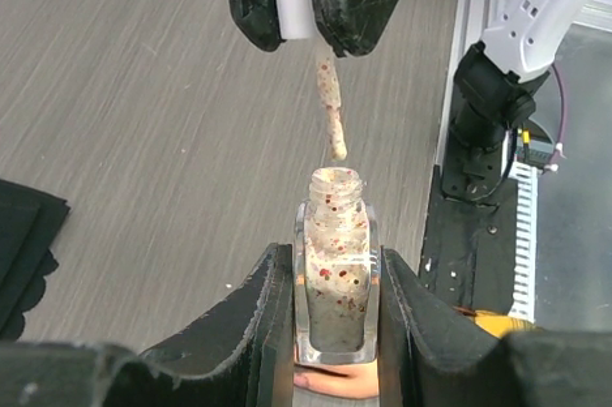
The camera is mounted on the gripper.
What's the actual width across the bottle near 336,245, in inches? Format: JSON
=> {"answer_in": 0.7}
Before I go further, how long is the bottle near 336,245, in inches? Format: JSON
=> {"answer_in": 1.9}
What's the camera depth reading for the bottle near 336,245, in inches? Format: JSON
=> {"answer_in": 4.5}
